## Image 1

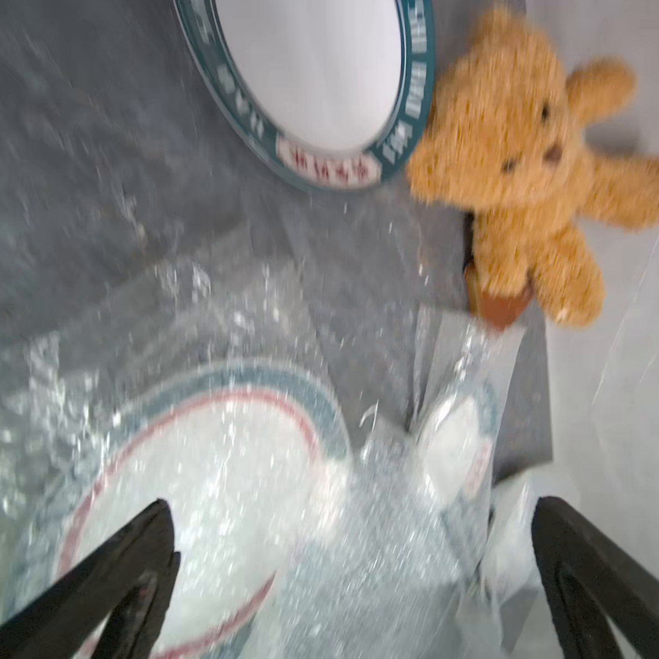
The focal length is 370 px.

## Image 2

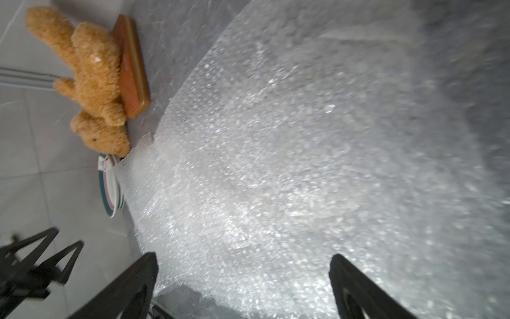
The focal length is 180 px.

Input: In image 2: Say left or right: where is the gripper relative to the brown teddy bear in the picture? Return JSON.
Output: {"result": "right"}
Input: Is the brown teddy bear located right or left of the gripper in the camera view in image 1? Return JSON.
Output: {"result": "right"}
